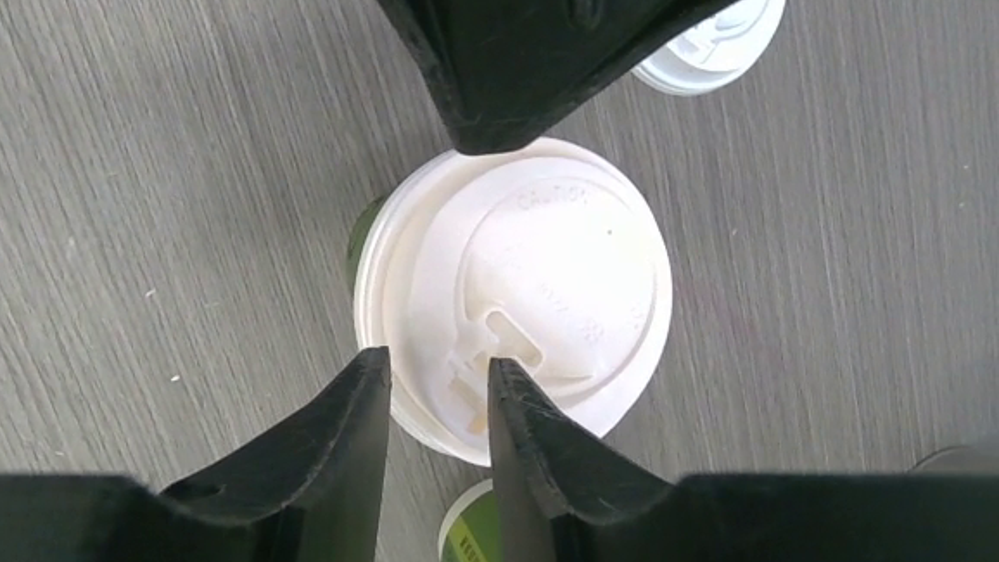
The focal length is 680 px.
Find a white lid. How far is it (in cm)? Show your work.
Pixel: (719, 49)
Edges: (655, 87), (782, 14)
Size in the image = √((782 − 655)² + (87 − 14)²) = 146 px
Real size ≈ 6.6 cm
Depth = focal length × real size ÷ size in the image = 680 × 6.6 ÷ 146 = 30.7 cm
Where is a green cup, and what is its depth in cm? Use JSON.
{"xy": [470, 557], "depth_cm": 26.4}
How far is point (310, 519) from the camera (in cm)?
6.4
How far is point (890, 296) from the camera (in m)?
0.369
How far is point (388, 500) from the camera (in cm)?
29.8
